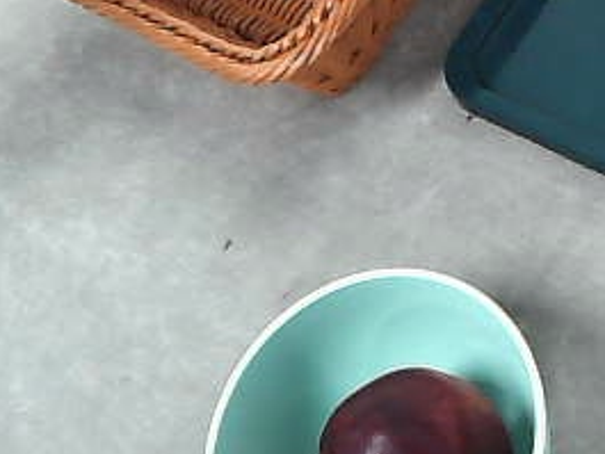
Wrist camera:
Q: What is the depth separation between the surface at 526,185 and the bench near 12,231, the farther of the two? Reply in plain English.
A: The depth of the bench near 12,231 exceeds that of the surface at 526,185 by 12 centimeters.
Q: Can you tell how far the surface at 277,277 is from the camera? Reply in plain English.
A: The depth at the surface at 277,277 is 45 centimeters.
Q: What's nearer the camera in this picture, the surface at 432,153 or the surface at 466,300? Reply in plain English.
A: Between the surface at 432,153 and the surface at 466,300, the lens is nearest to the surface at 466,300.
Q: Checking: how far is the surface at 585,87 from my camera right now? Reply in plain English.
A: The distance between the lens and the surface at 585,87 is 42 centimeters.
Q: If I'm looking through this camera, how far away is the surface at 409,172? Reply in plain English.
A: The surface at 409,172 appears at a camera distance of 44 centimeters.
